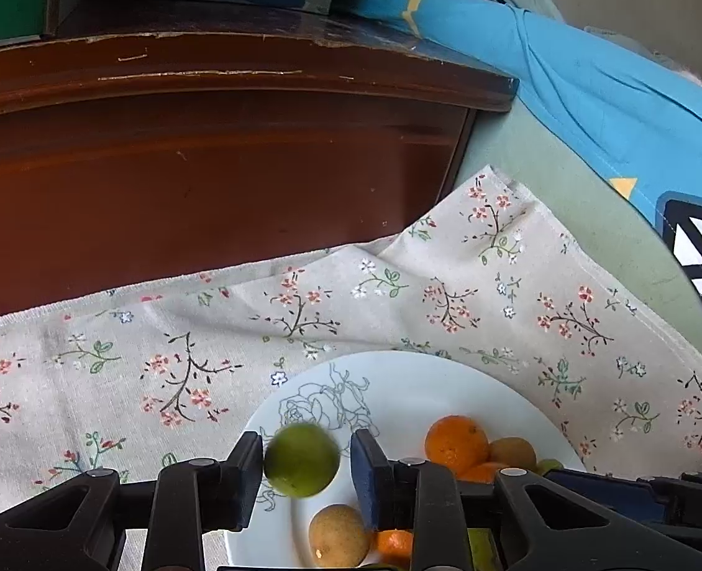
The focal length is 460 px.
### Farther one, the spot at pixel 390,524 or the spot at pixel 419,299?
the spot at pixel 419,299

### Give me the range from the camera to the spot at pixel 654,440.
25.3 centimetres

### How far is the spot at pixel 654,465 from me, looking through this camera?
24.9 centimetres

